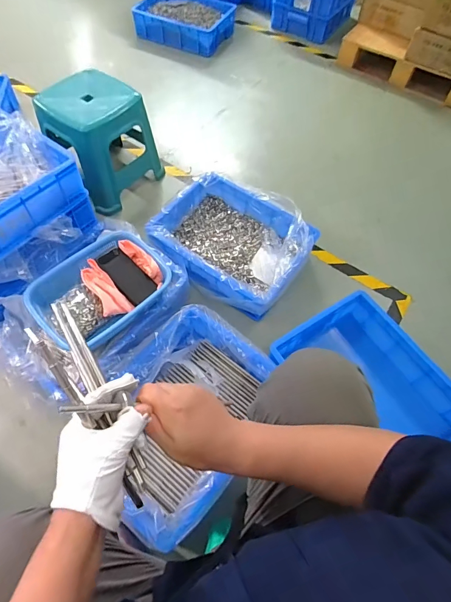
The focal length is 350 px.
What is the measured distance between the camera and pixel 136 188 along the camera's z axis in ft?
4.138

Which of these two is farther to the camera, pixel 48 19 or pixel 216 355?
pixel 48 19

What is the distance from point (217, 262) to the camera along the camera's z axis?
3.302 ft

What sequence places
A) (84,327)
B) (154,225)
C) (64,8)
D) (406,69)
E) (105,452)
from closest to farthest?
(105,452) → (84,327) → (154,225) → (406,69) → (64,8)

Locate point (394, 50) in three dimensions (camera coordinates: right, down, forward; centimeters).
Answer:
(75.2, -111.4, 156.6)

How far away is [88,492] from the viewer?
0.289 meters

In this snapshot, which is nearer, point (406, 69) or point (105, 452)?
point (105, 452)

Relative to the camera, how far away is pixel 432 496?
10.42 inches

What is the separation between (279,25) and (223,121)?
70.6cm

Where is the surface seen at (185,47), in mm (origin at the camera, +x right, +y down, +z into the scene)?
(-190, -1191, 1655)

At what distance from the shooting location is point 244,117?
1.487 metres

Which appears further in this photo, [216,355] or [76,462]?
[216,355]

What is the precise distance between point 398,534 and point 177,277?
73.6 cm

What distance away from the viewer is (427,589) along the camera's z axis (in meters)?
0.194

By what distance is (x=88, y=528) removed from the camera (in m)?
0.285

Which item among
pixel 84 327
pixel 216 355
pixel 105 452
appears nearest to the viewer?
pixel 105 452

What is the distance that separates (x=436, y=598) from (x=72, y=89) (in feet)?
4.129

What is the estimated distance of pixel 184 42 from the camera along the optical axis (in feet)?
5.388

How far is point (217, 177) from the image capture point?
1085 millimetres

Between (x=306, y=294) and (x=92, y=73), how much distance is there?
3.065ft

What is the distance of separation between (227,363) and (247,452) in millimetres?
527

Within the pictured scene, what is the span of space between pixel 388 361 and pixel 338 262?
334 millimetres

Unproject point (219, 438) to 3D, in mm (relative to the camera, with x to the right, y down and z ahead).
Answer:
(-6, 133, 341)
